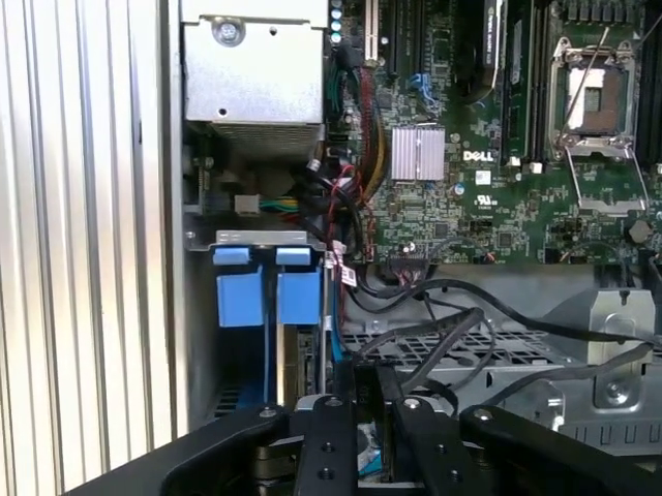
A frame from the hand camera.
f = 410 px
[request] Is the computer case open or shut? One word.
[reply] Open
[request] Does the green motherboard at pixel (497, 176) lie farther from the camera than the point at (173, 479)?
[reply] Yes.
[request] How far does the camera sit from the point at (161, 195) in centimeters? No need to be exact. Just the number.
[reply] 35
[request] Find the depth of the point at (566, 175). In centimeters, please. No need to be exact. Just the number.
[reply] 36
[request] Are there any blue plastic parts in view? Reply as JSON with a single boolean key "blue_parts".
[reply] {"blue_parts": true}
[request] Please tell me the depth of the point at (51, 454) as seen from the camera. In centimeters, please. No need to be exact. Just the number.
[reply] 35
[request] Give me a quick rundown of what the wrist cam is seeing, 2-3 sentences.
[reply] The view is down into an opened Dell computer chassis, with a green circuit board at upper right and a metal box at upper left. Blue plastic parts sit below the metal box, and black cables and thin coloured wires run through the middle and lower right. A ribbed, light metallic surface fills the left side, and the black gripper comes in from the bottom.
